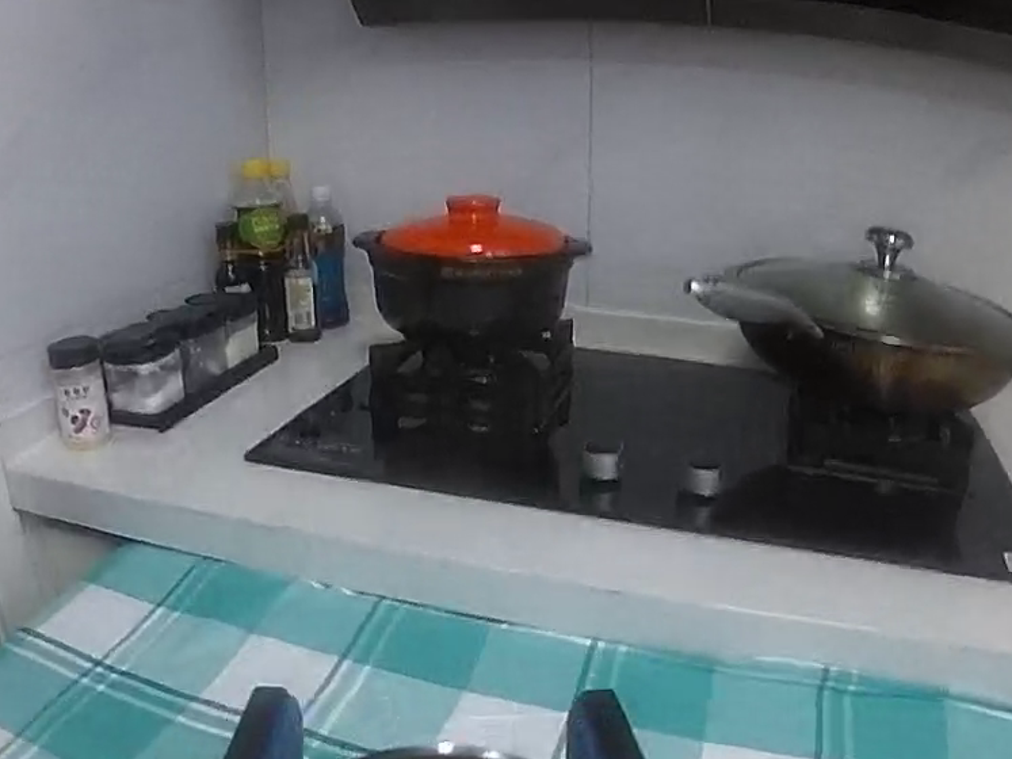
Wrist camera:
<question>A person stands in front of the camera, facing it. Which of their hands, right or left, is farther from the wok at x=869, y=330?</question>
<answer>Right.</answer>
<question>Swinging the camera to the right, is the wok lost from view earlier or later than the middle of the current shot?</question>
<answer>Later.</answer>
